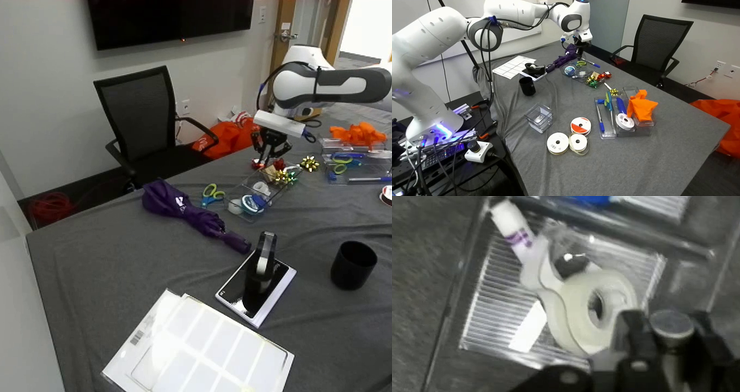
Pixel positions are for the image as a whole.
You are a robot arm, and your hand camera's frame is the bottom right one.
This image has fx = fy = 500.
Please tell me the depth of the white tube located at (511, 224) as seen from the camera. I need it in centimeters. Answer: 27.5
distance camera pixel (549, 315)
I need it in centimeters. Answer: 27.3
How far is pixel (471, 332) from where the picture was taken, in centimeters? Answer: 30.4
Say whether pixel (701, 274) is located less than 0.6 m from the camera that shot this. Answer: Yes
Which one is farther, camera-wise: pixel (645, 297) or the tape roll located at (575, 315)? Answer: pixel (645, 297)
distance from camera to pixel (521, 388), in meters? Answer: 0.115
